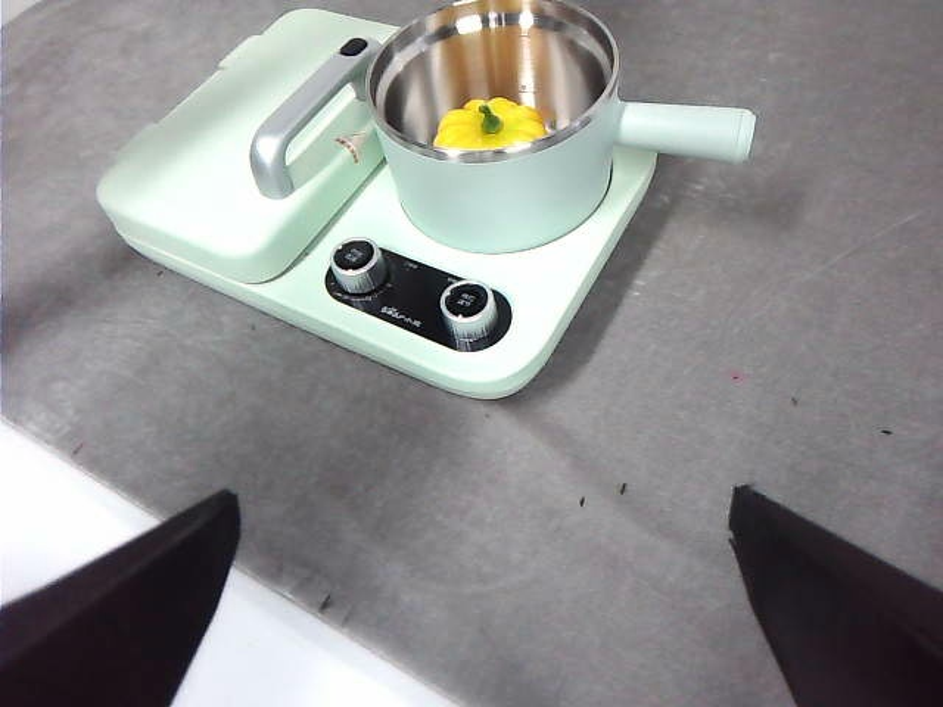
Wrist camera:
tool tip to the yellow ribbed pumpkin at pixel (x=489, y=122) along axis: 13.9 inches
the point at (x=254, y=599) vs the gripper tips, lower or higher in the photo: lower
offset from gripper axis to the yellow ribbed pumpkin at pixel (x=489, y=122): 0.2 inches to the right / 2.1 inches up
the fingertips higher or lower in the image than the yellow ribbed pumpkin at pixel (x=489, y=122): lower
